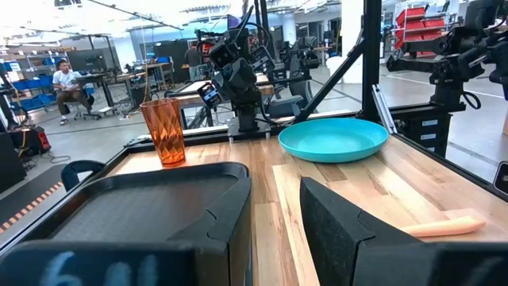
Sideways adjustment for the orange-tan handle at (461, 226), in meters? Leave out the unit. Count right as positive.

+0.25

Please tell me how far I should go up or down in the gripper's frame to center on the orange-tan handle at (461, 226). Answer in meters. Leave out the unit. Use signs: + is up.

-0.15

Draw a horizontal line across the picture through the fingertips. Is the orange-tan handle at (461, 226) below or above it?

below

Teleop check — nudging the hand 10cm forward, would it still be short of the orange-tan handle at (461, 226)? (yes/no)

yes

